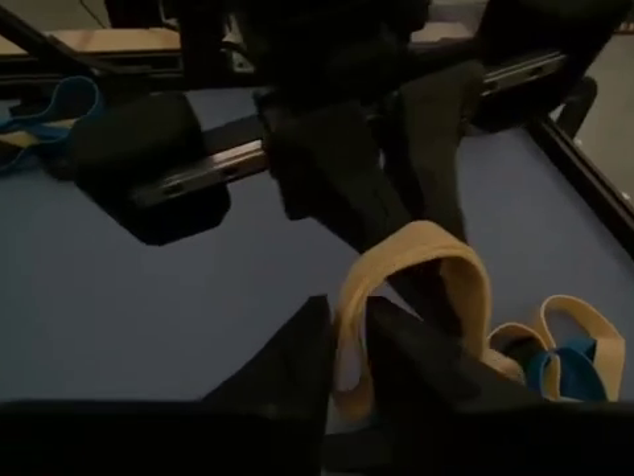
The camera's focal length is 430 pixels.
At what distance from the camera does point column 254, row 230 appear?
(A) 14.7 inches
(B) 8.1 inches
A
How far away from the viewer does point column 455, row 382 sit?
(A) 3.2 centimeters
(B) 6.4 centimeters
B
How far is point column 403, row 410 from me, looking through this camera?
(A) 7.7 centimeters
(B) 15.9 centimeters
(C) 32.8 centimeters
A
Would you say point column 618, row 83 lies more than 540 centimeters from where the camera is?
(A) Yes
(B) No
B
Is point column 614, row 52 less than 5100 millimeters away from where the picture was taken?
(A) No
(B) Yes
B
